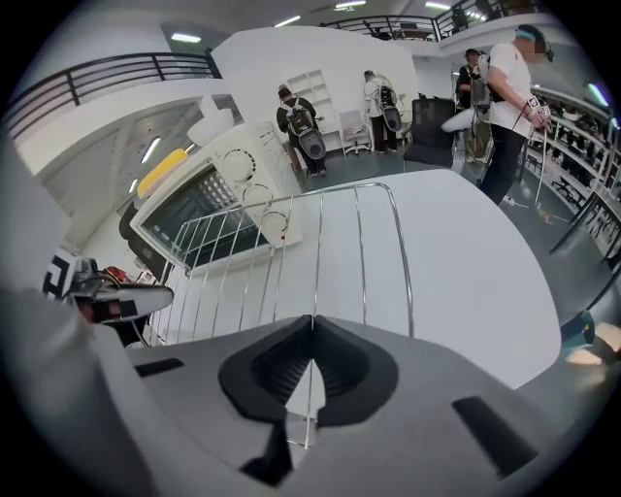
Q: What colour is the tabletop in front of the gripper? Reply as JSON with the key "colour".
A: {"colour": "white"}
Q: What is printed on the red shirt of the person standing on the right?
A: That person's shirt is white, not red.
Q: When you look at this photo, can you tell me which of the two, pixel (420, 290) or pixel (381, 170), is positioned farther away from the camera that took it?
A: pixel (381, 170)
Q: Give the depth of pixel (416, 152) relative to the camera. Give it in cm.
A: 115.4
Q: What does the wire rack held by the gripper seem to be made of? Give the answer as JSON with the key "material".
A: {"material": "metal"}
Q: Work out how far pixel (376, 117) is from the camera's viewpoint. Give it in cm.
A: 203.0
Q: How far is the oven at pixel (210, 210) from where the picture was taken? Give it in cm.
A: 52.6
